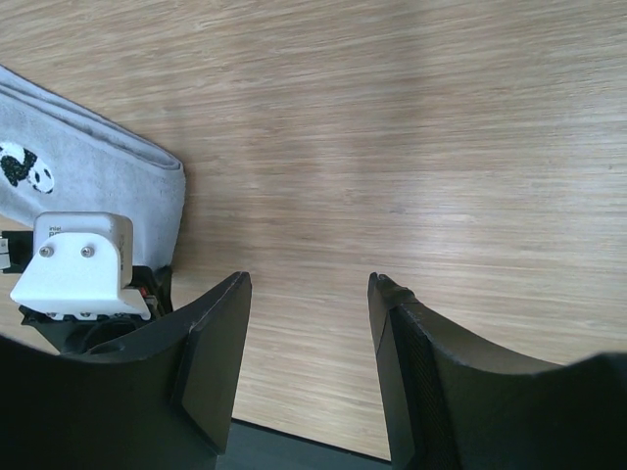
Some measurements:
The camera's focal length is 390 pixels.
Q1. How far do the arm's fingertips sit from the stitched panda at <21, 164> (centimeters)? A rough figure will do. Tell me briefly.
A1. The stitched panda at <21, 164> is 36 cm away.

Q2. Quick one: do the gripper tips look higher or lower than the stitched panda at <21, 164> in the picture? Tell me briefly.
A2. In the picture, the gripper tips appear lower than the stitched panda at <21, 164>.

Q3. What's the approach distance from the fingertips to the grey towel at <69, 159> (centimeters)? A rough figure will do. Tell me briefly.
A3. It's 19 cm.

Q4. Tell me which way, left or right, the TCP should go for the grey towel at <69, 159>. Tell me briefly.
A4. My answer: left.

